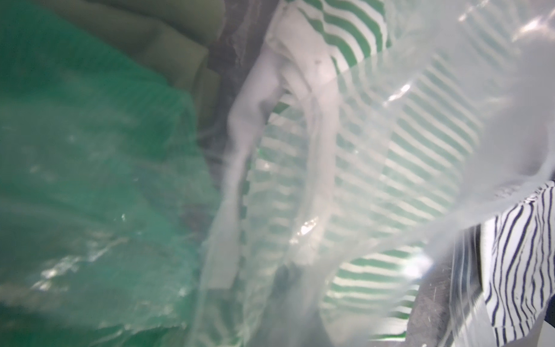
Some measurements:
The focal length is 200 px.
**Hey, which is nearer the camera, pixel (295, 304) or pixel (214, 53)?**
pixel (214, 53)

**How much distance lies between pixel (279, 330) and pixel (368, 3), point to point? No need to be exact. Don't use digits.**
one hundred forty millimetres

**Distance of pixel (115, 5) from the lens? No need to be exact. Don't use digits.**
seventy-eight millimetres

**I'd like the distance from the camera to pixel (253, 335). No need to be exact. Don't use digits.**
one hundred twenty-seven millimetres

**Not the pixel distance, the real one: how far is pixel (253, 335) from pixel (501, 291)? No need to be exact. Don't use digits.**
three hundred fifty-six millimetres

